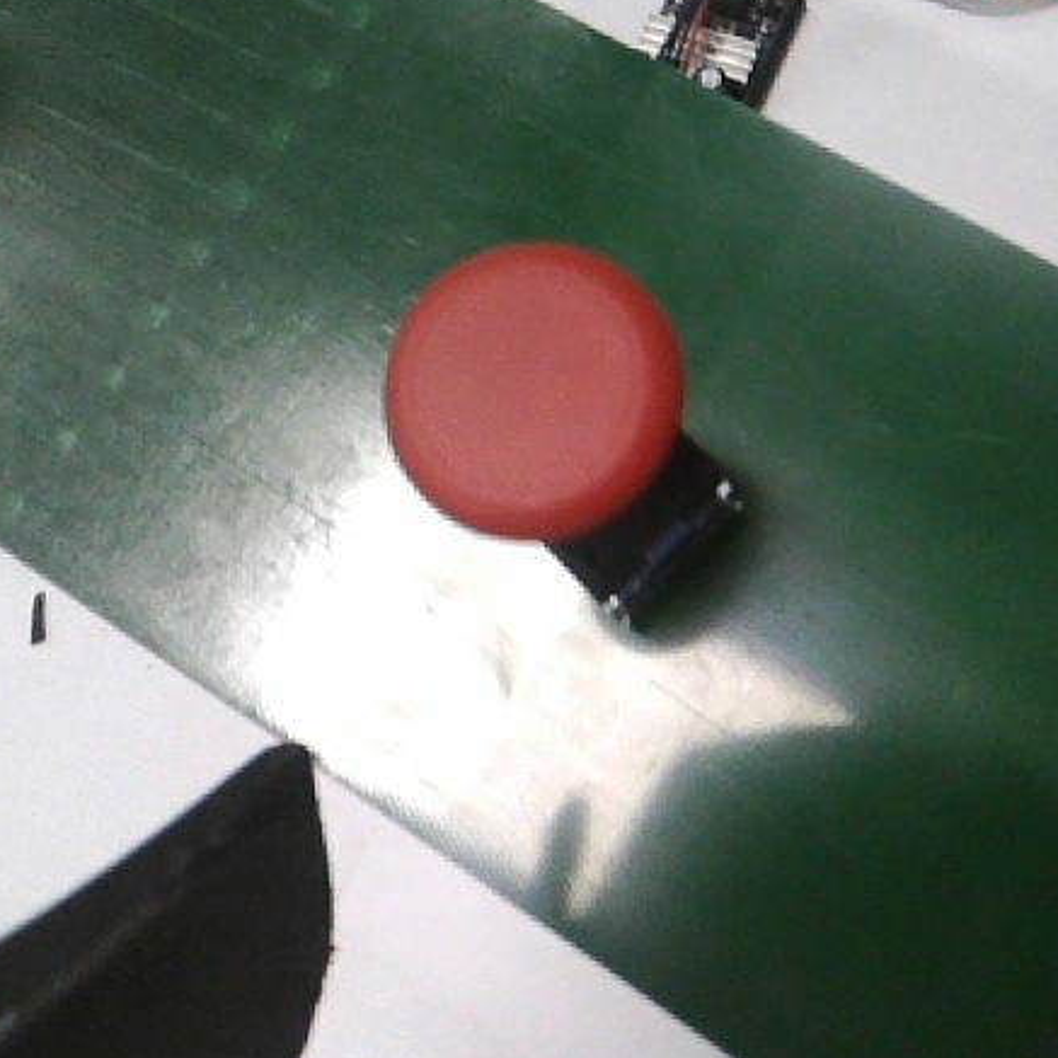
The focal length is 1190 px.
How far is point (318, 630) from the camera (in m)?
0.219
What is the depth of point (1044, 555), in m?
0.210
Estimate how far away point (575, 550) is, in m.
0.188
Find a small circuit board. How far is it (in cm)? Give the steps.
Location: (722, 30)
Opposite edges: (664, 1), (782, 56)
Span in the image = sqrt((782 - 664)^2 + (56 - 1)^2) = 130 px
Physical span ≈ 3.4 cm
Depth = focal length * physical span / span in the image = 1190 * 3.4 / 130 = 31.1 cm
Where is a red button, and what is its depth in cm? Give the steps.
Location: (533, 369)
Opposite edges: (387, 372), (680, 408)
Span in the image = sqrt((680 - 387)^2 + (408 - 372)^2) = 295 px
Physical span ≈ 3.6 cm
Depth = focal length * physical span / span in the image = 1190 * 3.6 / 295 = 14.5 cm
